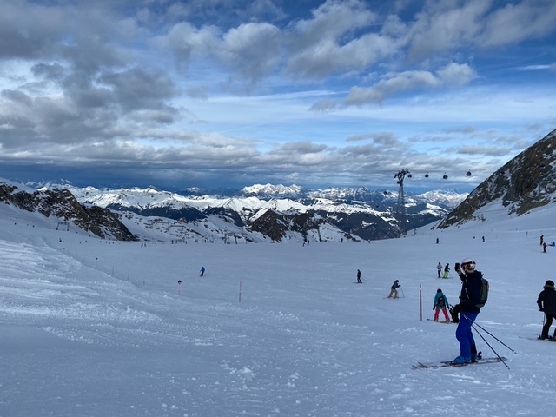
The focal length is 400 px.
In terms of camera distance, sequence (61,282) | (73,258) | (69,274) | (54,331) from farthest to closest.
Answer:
(73,258), (69,274), (61,282), (54,331)

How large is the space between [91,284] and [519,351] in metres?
21.4

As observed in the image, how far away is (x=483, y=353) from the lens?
1018 centimetres

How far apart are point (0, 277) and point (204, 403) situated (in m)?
19.4

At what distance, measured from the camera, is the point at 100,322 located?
13.5 meters

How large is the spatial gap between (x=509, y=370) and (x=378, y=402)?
378 centimetres

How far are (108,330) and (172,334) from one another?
77.9 inches

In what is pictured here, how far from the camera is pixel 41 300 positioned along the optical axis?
16.7 m

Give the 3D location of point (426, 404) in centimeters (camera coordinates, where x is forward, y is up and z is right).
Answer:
(666, -329, 250)

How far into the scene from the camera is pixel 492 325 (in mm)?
15047

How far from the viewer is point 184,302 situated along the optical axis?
67.1 feet

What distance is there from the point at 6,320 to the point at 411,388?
12122mm

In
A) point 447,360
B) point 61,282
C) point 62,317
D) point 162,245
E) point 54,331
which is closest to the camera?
point 447,360

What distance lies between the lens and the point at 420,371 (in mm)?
8492

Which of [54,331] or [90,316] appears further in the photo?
[90,316]

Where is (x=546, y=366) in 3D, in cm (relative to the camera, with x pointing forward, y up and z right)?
(898, -358, 610)

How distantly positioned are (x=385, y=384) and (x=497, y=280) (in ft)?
83.1

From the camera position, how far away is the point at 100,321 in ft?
45.2

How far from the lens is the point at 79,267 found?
105 feet

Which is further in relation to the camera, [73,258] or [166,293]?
[73,258]

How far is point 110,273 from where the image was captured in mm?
33562

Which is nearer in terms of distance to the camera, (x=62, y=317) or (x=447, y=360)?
(x=447, y=360)

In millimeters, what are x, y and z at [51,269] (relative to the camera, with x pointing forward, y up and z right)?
(27516, -4254, -15717)
